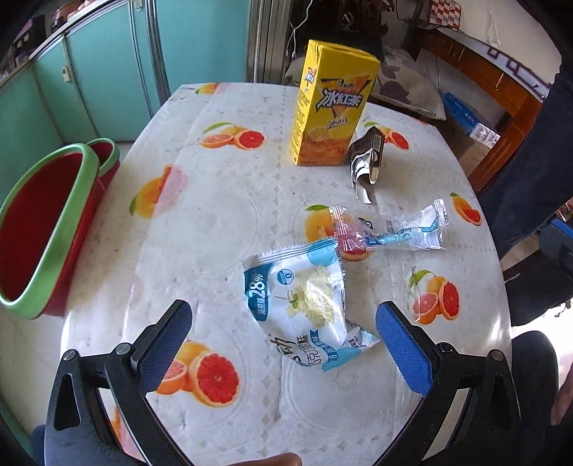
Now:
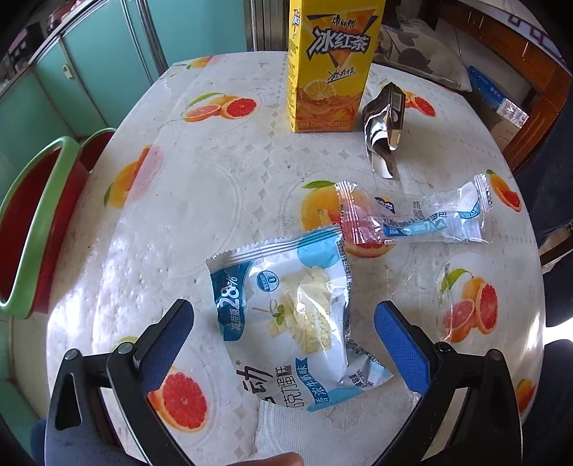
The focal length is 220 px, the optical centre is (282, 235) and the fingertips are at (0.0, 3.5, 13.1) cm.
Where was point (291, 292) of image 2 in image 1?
[302, 284]
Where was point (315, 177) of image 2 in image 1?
[314, 202]
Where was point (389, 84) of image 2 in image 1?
[373, 127]
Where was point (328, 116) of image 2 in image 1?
[323, 153]
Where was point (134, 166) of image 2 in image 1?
[158, 182]
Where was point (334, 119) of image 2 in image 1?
[328, 156]
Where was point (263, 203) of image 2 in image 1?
[277, 221]
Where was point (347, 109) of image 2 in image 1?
[338, 149]
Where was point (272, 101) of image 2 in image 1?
[277, 136]
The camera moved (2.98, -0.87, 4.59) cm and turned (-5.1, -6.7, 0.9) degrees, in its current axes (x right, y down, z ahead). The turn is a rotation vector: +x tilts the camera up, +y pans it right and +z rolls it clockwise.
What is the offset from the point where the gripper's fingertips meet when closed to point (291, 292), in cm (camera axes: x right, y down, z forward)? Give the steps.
Same point in image 1: (302, 284)
Lens distortion: small
Corrected for the turn = (302, 284) rotated by (5.1, 6.7, -0.9) degrees = (328, 264)
Shift in x = 328 − 291 = 37 px
Pixels from centre = 328 − 282 = 46 px
Depth = (focal length × move right − pixels from centre × move ahead) / shift = (220 × 2.98 − 46 × 4.59) / 37 = (655.6 − 211.14) / 37 = 444.46 / 37 = 12.0 cm
Right of the camera = (x − centre x) × depth / focal length = (291 − 282) × 12.0 / 220 = 0.5 cm
Down from the camera = (y − centre y) × depth / focal length = (292 − 235) × 12.0 / 220 = 3.1 cm
From the fingertips = (right, down, depth) − fingertips = (0.5, 3.1, 12.0) − (0.0, 3.5, 13.1) = (0.5, -0.4, -1.1) cm
Between the fingers? yes
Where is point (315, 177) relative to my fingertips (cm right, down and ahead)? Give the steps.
Same point in image 1: (314, 202)
Lens distortion: small
Corrected for the turn = (314, 202) rotated by (5.1, 6.7, -0.9) degrees = (341, 180)
Shift in x = 341 − 315 = 26 px
Pixels from centre = 341 − 282 = 59 px
Depth = (focal length × move right − pixels from centre × move ahead) / shift = (220 × 2.98 − 59 × 4.59) / 26 = (655.6 − 270.81) / 26 = 384.79 / 26 = 14.8 cm
Right of the camera = (x − centre x) × depth / focal length = (315 − 282) × 14.8 / 220 = 2.2 cm
Down from the camera = (y − centre y) × depth / focal length = (177 − 235) × 14.8 / 220 = -3.9 cm
From the fingertips = (right, down, depth) − fingertips = (2.2, -3.9, 14.8) − (0.0, 3.5, 13.1) = (2.2, -7.4, 1.7) cm
Between the fingers? no
